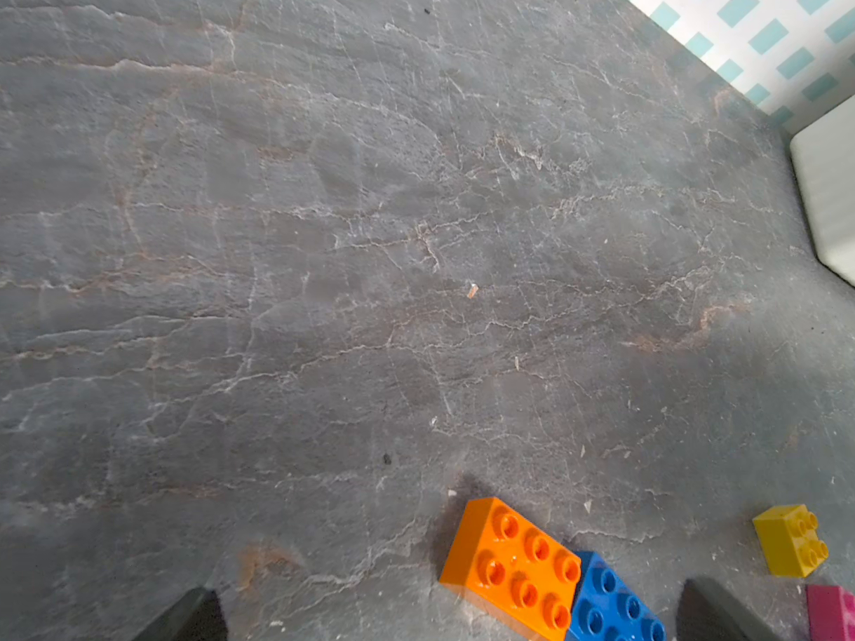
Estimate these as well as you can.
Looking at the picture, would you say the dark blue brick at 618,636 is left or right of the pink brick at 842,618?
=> left
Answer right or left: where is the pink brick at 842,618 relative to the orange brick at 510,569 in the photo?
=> right
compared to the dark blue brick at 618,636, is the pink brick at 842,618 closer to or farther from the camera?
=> farther
